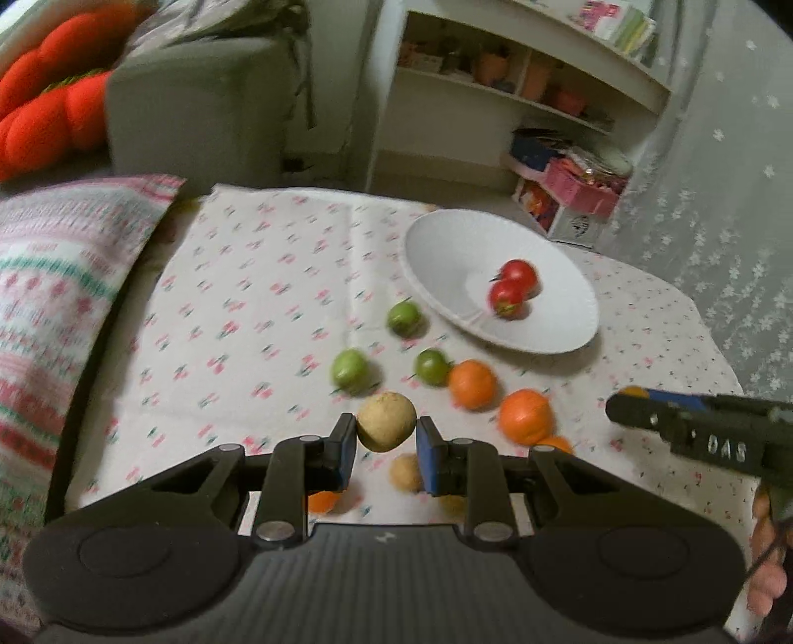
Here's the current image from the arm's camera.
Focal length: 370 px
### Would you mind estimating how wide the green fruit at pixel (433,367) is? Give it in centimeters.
2.7cm.

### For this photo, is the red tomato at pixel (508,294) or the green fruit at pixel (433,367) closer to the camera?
The green fruit.

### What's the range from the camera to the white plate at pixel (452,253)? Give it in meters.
0.380m.

